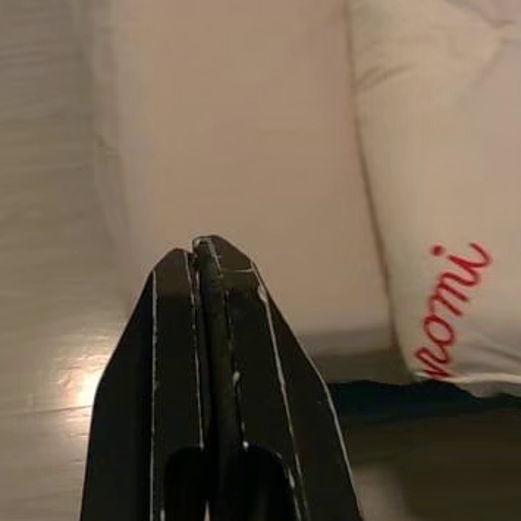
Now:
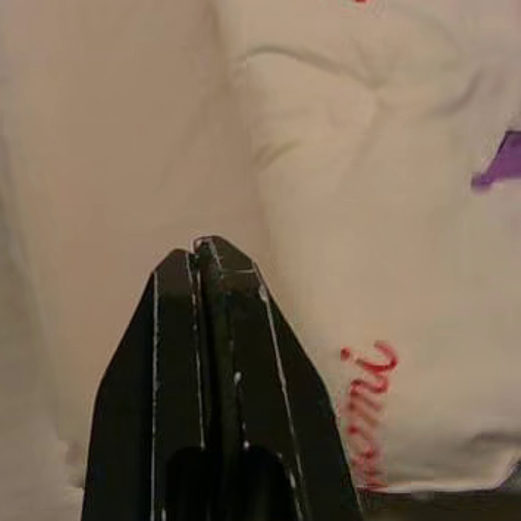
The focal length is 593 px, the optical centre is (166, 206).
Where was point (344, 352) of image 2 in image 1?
[436, 248]
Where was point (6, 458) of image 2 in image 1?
[29, 349]
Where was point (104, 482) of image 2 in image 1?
on the gripper
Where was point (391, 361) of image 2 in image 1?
[484, 260]
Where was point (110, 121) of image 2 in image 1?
[222, 25]
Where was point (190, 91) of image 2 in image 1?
[303, 12]
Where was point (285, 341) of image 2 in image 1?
on the gripper
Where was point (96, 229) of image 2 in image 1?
[195, 119]
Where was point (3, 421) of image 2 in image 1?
[31, 316]
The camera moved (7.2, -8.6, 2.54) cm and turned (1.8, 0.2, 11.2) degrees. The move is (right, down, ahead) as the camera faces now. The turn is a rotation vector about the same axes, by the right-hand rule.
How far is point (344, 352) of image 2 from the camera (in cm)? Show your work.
In image 1: (436, 248)
Lens distortion: small
Corrected for the turn = (436, 248) rotated by (-1.8, -0.2, -11.2) degrees = (439, 213)
Disparity in y = 213 - 352 = -139 px
Pixels from centre = 213 - 206 = 7 px
Depth = (focal length × move down - pixels from centre × move ahead) / disparity = (593 × (-8.6) - 7 × 2.54) / (-139) = (-5099.8 - 17.78) / (-139) = -5117.58 / (-139) = 36.8 cm
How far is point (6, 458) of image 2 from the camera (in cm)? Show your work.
In image 1: (29, 349)
Lens distortion: small
Corrected for the turn = (29, 349) rotated by (-1.8, -0.2, -11.2) degrees = (58, 393)
Disparity in y = 393 - 458 = -65 px
Pixels from centre = 393 - 206 = 187 px
Depth = (focal length × move down - pixels from centre × move ahead) / disparity = (593 × (-8.6) - 187 × 2.54) / (-65) = (-5099.8 - 474.98) / (-65) = -5574.78 / (-65) = 85.8 cm
